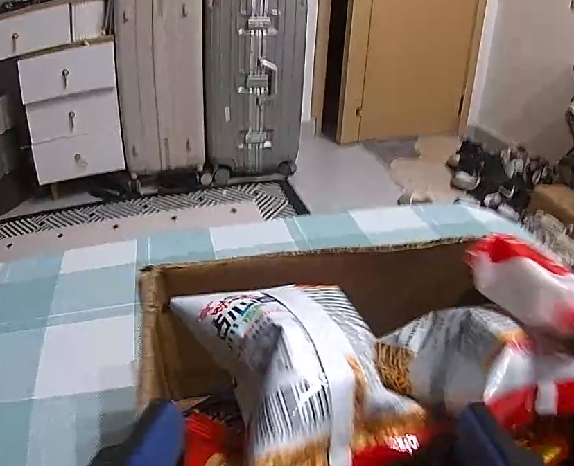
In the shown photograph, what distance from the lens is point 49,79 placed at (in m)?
1.521

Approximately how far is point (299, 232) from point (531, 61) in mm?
2474

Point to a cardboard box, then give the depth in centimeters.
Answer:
(263, 264), 25.5 centimeters

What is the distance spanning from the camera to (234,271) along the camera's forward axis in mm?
253

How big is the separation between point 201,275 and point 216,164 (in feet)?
5.645

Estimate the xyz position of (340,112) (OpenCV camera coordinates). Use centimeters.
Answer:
(27.7, -65.1, 221.8)

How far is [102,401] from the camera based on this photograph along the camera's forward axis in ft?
0.981

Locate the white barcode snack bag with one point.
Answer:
[303,361]

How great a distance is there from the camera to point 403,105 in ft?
8.048

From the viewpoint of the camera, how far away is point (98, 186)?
73.83 inches

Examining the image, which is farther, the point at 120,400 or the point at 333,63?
the point at 333,63

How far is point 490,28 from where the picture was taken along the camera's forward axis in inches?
96.34

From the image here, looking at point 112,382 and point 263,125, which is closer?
point 112,382

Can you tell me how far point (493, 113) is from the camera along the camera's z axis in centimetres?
262.3

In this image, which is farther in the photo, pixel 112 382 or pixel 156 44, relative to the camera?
pixel 156 44

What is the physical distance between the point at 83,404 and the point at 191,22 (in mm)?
1655

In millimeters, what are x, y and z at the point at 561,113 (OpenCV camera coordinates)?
(1548, -753, 2029)

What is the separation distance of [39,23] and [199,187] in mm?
1080

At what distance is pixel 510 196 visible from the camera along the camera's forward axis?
192.0 centimetres
